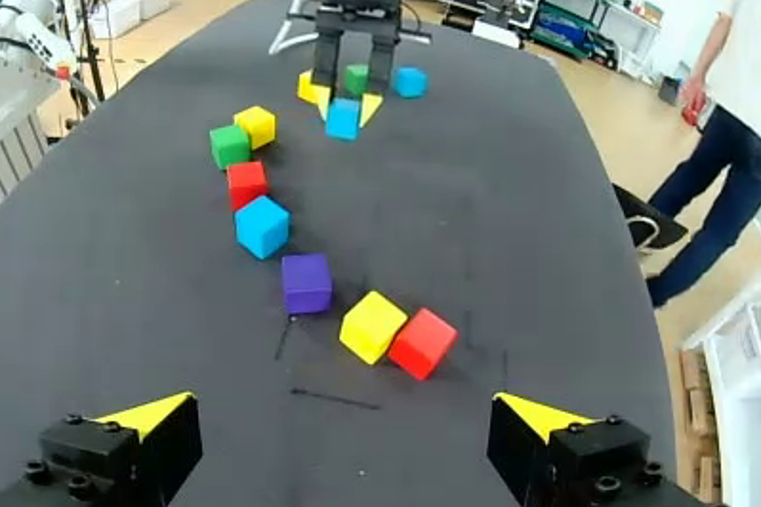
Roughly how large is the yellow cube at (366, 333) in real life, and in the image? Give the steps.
Real size: about 4.2 cm
Endpoints: (352, 352), (390, 302)
Size in the image = sqrt((390 - 352)^2 + (352 - 302)^2) = 63 px
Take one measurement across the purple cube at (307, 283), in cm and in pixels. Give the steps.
Real size: about 3.9 cm
Endpoints: (305, 256), (310, 313)
Size in the image = sqrt((310 - 305)^2 + (313 - 256)^2) = 57 px
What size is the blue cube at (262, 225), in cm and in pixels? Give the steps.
Real size: about 4.1 cm
Endpoints: (244, 245), (281, 207)
Size in the image = sqrt((281 - 244)^2 + (245 - 207)^2) = 53 px
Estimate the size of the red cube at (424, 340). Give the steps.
Real size: about 4.1 cm
Endpoints: (403, 368), (441, 318)
Size in the image = sqrt((441 - 403)^2 + (368 - 318)^2) = 63 px
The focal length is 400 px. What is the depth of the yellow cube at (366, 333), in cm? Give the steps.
Depth = focal length * real size / size in the image = 400 * 4.2 / 63 = 26.7 cm
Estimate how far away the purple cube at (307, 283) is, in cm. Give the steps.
Depth = focal length * real size / size in the image = 400 * 3.9 / 57 = 27.4 cm
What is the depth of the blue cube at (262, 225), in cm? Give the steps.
Depth = focal length * real size / size in the image = 400 * 4.1 / 53 = 30.9 cm
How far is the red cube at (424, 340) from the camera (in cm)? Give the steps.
Depth = focal length * real size / size in the image = 400 * 4.1 / 63 = 26.0 cm
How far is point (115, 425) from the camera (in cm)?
7.1
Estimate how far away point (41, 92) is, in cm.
51.4
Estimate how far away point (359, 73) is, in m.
0.470
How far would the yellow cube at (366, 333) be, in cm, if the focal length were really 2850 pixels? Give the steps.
Depth = focal length * real size / size in the image = 2850 * 4.2 / 63 = 190.0 cm
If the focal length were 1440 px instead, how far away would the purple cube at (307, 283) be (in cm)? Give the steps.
Depth = focal length * real size / size in the image = 1440 * 3.9 / 57 = 98.5 cm
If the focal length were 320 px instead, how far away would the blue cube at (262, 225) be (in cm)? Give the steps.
Depth = focal length * real size / size in the image = 320 * 4.1 / 53 = 24.8 cm
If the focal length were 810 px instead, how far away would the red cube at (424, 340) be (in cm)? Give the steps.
Depth = focal length * real size / size in the image = 810 * 4.1 / 63 = 52.7 cm
